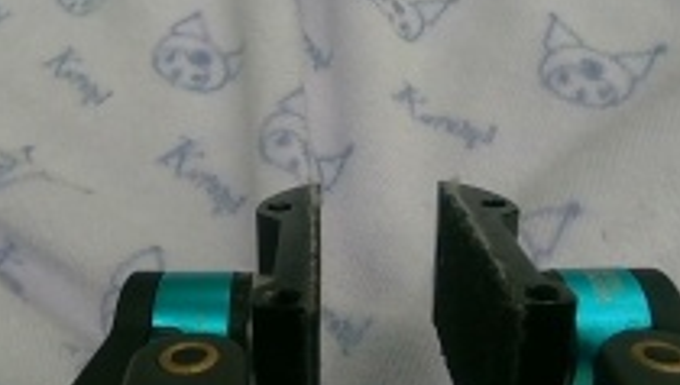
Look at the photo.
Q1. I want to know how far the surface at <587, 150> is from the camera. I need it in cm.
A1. 15.7 cm

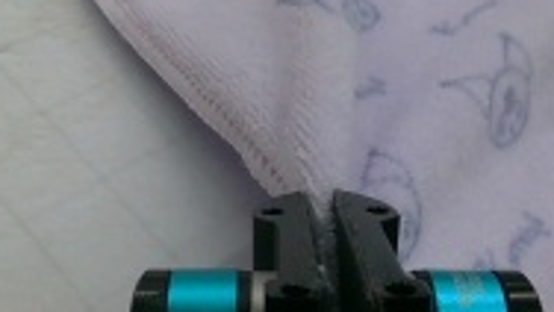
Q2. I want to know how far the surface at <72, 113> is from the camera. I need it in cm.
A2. 14.9 cm

